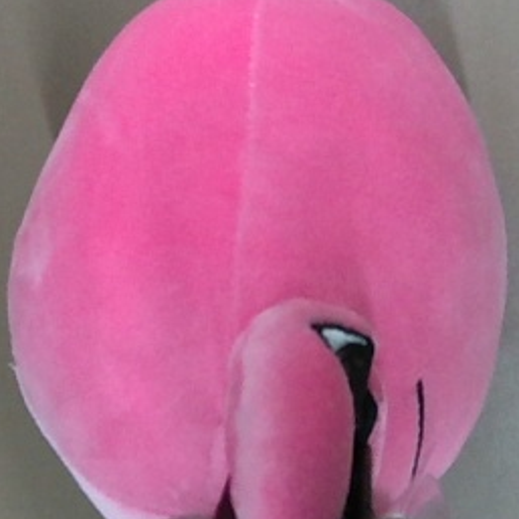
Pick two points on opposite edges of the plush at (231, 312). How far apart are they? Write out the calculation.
Physical span: about 11.8 cm
Edge pixels: (21, 226), (477, 413)
Apparent span = sqrt((477 - 21)^2 + (413 - 226)^2) = 493 px
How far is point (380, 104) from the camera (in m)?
0.173
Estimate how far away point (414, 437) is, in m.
0.164
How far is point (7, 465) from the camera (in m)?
0.354
